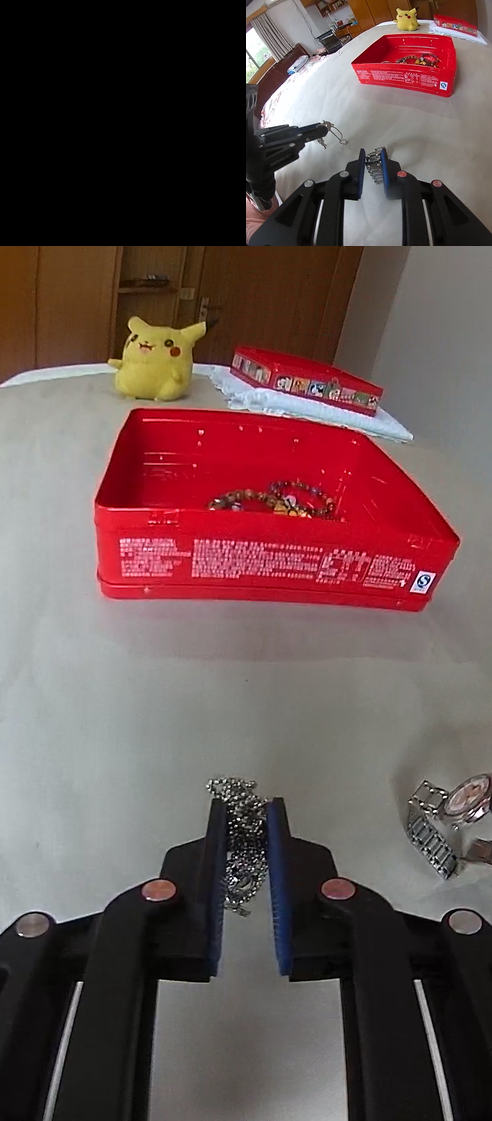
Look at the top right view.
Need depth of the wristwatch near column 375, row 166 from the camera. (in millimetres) Approximately 116 mm
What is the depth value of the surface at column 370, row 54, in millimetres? Approximately 322 mm
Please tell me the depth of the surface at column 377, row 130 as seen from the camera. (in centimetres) Approximately 22.1 cm
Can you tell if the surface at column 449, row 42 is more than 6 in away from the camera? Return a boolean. True
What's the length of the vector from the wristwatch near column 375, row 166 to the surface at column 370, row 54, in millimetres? Approximately 334 mm
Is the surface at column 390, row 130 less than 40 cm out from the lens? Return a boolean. True
